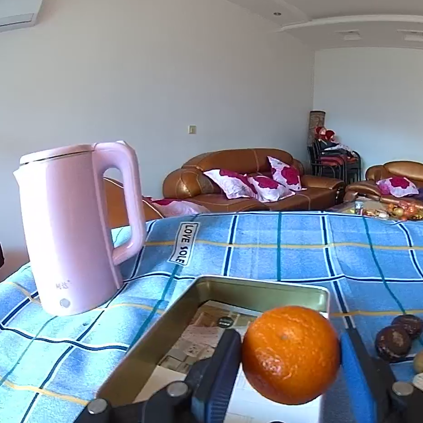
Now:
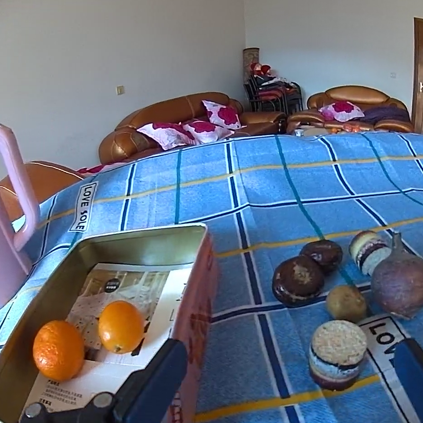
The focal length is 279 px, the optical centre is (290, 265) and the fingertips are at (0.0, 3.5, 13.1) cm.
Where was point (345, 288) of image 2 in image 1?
out of view
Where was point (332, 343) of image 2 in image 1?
out of view
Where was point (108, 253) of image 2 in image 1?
[222, 293]
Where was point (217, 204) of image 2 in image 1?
[314, 270]
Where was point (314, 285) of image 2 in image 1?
[406, 348]
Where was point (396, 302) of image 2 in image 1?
out of view
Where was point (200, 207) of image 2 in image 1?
[300, 269]
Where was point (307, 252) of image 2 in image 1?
[399, 322]
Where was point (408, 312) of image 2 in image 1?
out of view
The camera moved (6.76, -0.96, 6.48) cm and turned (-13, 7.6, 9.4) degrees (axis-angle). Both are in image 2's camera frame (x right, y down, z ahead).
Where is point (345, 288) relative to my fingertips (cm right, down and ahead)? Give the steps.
Match in image 1: out of view, so can't triangulate
Depth by eye ≈ 19.0 cm
Right of the camera ≈ 3.9 cm
Down from the camera ≈ 1.6 cm
Offset = (right, down, depth) − fingertips = (3.9, 1.6, 19.0) − (0.0, 3.5, 13.1) = (3.9, -1.9, 5.9) cm
Would the fingertips close on that exact spot? no
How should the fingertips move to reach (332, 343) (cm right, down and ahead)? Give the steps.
Match in image 1: out of view, so can't triangulate
Depth by eye ≈ 14.9 cm
Right of the camera = (x − centre x) × depth ÷ focal length = (332 − 290) × 14.9 ÷ 279 = 2.2 cm
Down from the camera = (y − centre y) × depth ÷ focal length = (343 − 265) × 14.9 ÷ 279 = 4.2 cm
Offset = (right, down, depth) − fingertips = (2.2, 4.2, 14.9) − (0.0, 3.5, 13.1) = (2.2, 0.7, 1.8) cm
Would the fingertips close on that exact spot? no
